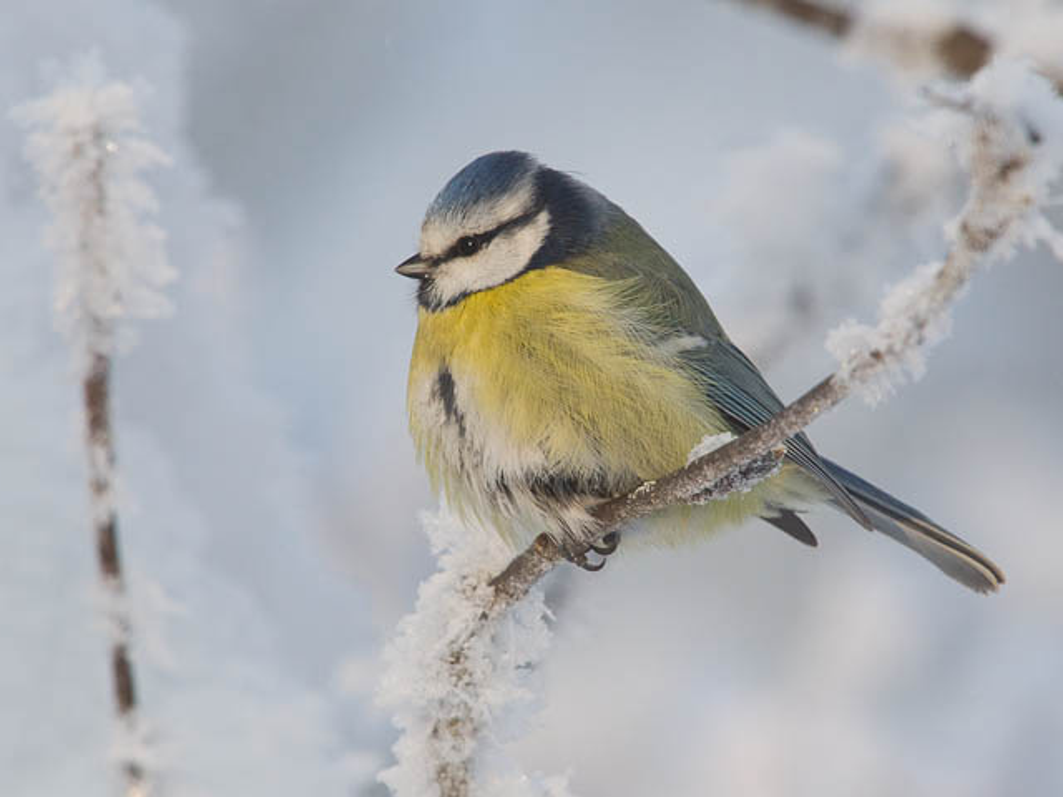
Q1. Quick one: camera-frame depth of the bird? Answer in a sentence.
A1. The camera is 34 cm from the bird.

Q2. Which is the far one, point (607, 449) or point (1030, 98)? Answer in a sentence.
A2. My answer is point (607, 449).

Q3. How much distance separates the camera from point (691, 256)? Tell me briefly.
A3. 39 cm or so.

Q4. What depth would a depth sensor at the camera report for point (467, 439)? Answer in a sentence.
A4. The camera is 34 cm from point (467, 439).

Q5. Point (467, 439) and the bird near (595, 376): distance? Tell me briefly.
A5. 3 cm

